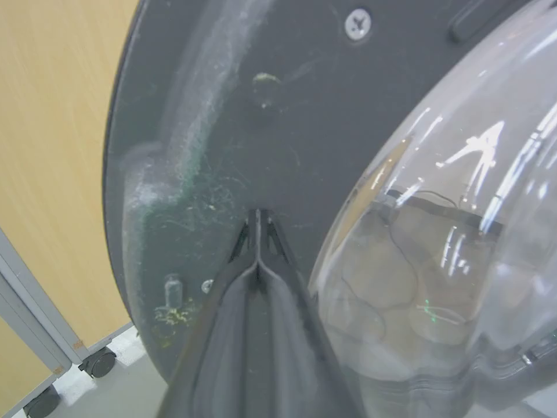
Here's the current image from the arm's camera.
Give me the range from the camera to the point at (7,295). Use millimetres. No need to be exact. ~338 millimetres
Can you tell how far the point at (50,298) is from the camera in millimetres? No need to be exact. ~375 millimetres
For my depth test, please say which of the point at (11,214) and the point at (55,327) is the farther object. the point at (55,327)
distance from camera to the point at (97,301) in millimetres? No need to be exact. ~421 millimetres
